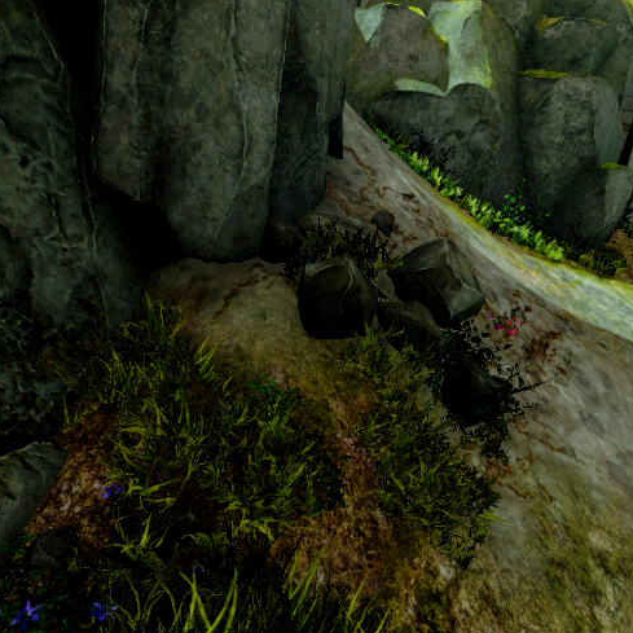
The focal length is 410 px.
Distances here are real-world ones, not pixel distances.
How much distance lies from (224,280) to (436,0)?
9.85m

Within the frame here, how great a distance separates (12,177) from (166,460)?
2.43 m

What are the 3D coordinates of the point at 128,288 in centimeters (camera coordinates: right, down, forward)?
(-175, -26, 400)

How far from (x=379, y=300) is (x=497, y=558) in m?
2.77

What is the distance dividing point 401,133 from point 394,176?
2.87 meters

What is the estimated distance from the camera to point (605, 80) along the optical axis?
9.88 metres

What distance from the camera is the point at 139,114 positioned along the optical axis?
3.66 meters

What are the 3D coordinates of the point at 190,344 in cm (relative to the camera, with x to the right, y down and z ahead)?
(-110, 26, 372)

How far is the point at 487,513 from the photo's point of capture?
323 centimetres

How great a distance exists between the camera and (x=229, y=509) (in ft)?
8.43

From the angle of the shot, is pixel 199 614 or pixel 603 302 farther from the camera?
pixel 603 302

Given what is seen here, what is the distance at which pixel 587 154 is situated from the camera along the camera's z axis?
34.4 feet

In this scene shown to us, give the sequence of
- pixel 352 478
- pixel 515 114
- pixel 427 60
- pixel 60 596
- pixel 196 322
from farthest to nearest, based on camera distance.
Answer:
1. pixel 515 114
2. pixel 427 60
3. pixel 196 322
4. pixel 352 478
5. pixel 60 596

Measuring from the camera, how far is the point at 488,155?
985 cm

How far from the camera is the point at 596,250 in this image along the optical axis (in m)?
10.7

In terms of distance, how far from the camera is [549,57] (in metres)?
10.5

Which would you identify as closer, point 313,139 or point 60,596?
point 60,596

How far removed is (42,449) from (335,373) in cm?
228

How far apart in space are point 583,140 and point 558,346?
739 cm

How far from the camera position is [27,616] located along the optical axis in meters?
2.09

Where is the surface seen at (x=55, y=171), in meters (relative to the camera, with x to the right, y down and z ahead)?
(-2.14, -1.18, 3.56)

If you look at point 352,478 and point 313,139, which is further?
point 313,139

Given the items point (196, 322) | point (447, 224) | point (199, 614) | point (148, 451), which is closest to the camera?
point (199, 614)
